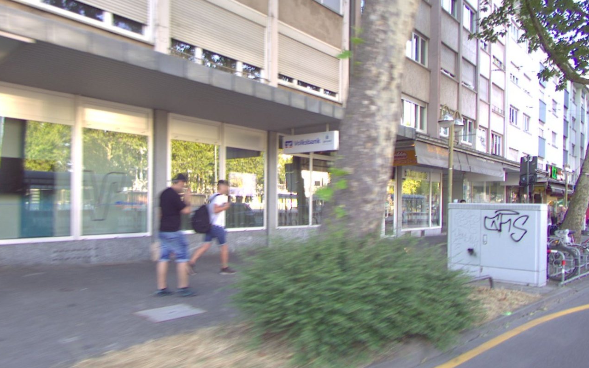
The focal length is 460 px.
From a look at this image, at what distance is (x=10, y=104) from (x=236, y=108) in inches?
171

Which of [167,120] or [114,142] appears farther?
[167,120]

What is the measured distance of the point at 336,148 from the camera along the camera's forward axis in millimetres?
4665

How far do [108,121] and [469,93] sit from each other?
20438mm

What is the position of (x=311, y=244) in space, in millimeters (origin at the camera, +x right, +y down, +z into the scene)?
(149, 555, 4345)

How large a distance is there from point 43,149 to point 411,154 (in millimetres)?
12188

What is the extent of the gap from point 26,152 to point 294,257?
233 inches

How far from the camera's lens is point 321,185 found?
490 centimetres

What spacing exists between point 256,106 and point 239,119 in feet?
5.00

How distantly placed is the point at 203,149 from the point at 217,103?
2103mm

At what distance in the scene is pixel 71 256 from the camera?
7951 mm

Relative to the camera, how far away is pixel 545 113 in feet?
128

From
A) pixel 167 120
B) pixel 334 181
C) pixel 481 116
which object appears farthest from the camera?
pixel 481 116

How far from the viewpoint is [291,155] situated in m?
14.0

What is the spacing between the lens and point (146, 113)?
30.3 ft

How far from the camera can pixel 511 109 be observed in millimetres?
31833

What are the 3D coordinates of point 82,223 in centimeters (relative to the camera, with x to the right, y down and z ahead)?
(-409, 72, 841)

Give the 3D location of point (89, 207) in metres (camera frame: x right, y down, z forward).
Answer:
(-3.87, 0.42, 8.26)

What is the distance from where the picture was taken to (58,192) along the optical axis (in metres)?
8.06

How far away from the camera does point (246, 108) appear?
993cm

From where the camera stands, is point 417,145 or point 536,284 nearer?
point 536,284

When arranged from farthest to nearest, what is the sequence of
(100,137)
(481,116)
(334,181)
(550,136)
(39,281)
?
(550,136) → (481,116) → (100,137) → (39,281) → (334,181)

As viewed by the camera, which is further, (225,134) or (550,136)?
(550,136)
